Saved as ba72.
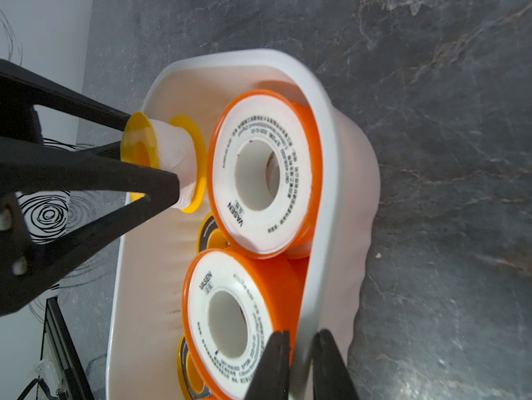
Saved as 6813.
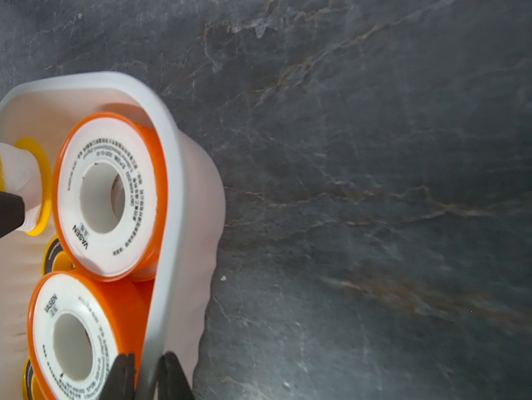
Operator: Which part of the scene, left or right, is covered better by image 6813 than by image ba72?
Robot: right
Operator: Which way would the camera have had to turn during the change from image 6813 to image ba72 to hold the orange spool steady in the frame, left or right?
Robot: right
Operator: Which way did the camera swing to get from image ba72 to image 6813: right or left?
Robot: right
